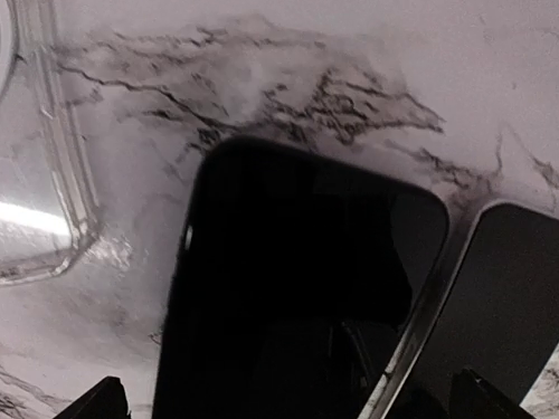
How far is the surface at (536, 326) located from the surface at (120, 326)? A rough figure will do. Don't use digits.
One hundred forty-nine millimetres.
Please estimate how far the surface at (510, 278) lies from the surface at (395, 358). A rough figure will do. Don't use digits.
Forty-eight millimetres.
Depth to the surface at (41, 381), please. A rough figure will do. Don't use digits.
One hundred seventeen millimetres.
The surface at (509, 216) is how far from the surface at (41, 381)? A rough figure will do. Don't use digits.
One hundred seventy-four millimetres.
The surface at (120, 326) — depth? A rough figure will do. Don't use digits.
One hundred thirteen millimetres.
